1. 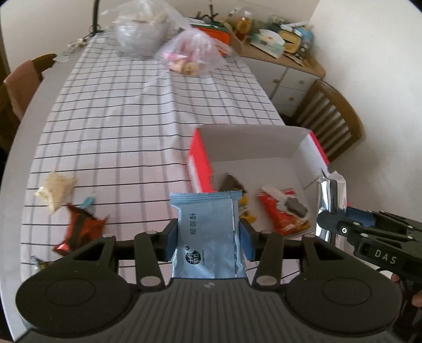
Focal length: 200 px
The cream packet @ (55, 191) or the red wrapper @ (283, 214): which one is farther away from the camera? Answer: the red wrapper
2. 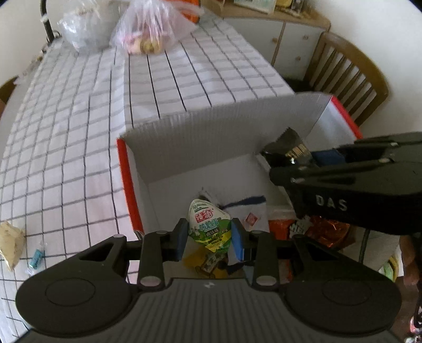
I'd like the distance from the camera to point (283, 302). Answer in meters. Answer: roughly 0.048 meters
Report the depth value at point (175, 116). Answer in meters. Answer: roughly 0.182 meters
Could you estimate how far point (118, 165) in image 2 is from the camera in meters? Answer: roughly 0.272 meters
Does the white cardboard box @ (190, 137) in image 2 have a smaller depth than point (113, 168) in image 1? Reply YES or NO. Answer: YES
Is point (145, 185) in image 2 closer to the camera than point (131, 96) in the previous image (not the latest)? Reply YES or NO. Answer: YES
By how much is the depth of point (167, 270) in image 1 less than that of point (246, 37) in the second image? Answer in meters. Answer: 0.349 meters
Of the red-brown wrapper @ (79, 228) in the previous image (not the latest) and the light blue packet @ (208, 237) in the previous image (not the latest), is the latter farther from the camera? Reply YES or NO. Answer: NO
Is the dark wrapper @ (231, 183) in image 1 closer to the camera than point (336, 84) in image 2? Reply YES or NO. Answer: YES
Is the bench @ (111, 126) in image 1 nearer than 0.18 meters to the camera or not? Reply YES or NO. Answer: NO
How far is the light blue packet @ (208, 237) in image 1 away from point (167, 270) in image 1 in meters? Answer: roughly 0.198 meters
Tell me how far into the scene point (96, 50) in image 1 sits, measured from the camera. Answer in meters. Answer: roughly 0.561 meters
